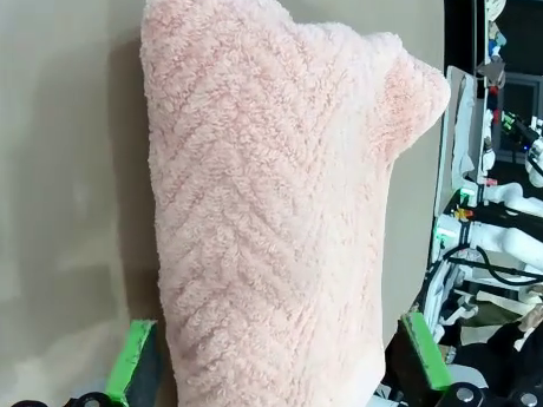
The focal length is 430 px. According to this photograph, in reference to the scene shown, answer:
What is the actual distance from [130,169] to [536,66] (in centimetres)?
454.0

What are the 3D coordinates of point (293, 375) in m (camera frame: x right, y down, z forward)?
(0.008, 0.067, 0.157)

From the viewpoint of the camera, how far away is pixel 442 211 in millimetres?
1730

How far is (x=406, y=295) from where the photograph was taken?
2.201 ft

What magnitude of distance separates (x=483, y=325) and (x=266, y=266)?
94.39 inches

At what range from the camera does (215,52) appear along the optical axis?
113mm

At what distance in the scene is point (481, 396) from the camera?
0.305 ft

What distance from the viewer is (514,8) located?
354.8 centimetres

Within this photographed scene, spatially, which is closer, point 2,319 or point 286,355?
point 2,319

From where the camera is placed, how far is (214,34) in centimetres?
11.2

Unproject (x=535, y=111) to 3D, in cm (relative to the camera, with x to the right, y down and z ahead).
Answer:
(264.7, -93.6, 366.5)

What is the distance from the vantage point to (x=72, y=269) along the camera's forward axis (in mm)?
139

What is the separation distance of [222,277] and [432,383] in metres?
0.070

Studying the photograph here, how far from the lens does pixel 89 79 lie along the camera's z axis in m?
0.134

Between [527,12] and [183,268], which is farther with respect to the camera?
[527,12]

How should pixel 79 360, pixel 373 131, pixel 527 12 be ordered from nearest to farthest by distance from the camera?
pixel 79 360 < pixel 373 131 < pixel 527 12

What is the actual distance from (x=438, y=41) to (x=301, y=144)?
24.87 inches

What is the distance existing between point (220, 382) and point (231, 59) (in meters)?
0.107

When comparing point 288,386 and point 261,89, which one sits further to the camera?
point 288,386

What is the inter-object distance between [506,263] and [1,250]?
2.056 meters

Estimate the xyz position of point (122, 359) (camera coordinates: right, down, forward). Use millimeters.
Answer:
(-44, 45, 114)

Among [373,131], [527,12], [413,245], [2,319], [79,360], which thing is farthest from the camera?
[527,12]

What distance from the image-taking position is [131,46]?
0.479 feet
